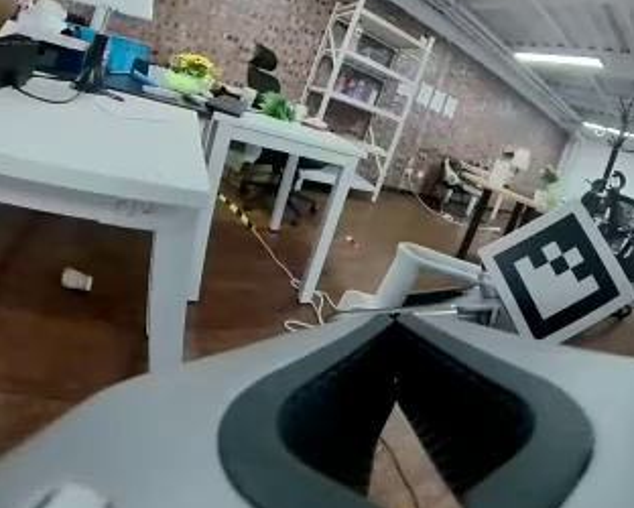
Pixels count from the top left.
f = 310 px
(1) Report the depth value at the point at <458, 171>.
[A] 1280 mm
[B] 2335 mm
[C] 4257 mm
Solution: C
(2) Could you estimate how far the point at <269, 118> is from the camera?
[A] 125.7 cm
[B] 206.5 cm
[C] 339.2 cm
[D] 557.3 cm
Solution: A
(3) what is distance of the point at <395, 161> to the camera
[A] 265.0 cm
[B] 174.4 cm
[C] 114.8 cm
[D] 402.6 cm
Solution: D
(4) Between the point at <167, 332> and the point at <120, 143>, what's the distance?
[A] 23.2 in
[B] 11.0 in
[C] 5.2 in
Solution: B
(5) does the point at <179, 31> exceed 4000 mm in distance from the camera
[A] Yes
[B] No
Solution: B
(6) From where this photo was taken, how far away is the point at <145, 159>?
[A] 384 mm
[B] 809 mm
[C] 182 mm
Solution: A
